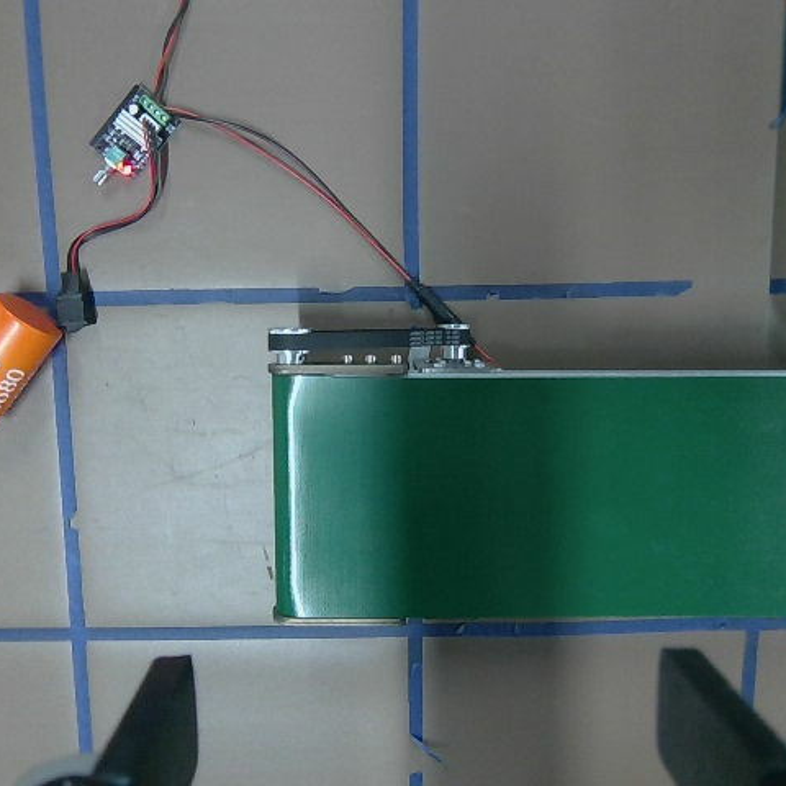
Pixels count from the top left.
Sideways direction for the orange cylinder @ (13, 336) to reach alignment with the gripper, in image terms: right.
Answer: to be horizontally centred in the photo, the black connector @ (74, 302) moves right.
